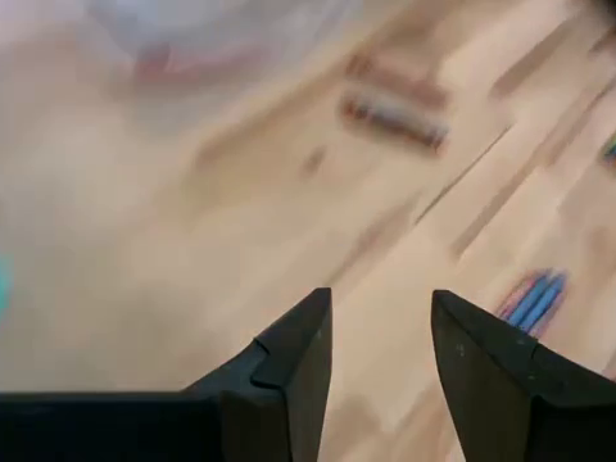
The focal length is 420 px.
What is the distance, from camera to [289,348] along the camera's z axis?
0.235 feet

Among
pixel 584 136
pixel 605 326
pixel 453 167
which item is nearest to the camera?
pixel 453 167

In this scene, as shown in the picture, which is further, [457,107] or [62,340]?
[457,107]

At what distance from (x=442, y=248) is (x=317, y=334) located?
257 mm

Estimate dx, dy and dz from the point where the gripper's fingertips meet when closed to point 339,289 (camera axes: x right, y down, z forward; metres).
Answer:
(0.001, 0.019, 0.168)

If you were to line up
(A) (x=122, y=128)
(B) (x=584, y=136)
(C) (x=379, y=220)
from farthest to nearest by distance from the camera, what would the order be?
(B) (x=584, y=136)
(C) (x=379, y=220)
(A) (x=122, y=128)

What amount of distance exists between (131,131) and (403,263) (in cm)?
19.6

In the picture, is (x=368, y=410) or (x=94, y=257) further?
(x=368, y=410)

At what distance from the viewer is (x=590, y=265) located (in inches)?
14.73

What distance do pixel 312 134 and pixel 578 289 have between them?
282 millimetres

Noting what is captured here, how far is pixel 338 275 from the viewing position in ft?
0.910

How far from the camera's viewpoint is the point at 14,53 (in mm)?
238

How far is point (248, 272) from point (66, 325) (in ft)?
0.315

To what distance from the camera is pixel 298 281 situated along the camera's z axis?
266 millimetres

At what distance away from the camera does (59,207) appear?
0.753 feet

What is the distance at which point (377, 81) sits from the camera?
1.069ft

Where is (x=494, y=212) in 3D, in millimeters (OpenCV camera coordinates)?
(160, -16, 342)

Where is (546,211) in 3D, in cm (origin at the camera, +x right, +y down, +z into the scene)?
(22.2, -1.9, 36.6)

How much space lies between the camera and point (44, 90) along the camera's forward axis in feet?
0.785

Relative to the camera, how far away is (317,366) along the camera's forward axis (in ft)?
0.256

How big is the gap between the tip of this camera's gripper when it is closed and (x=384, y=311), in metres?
0.182

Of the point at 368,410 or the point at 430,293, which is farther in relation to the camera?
the point at 430,293

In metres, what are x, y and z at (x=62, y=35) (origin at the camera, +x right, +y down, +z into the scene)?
(-0.139, -0.111, 0.249)

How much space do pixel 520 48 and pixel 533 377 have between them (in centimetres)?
44.3

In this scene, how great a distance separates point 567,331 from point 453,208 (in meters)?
0.155

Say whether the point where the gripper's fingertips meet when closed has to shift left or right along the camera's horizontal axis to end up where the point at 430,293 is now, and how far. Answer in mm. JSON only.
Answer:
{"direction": "right", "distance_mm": 71}

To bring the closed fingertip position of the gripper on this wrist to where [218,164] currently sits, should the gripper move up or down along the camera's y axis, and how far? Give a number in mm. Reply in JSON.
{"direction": "up", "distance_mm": 61}
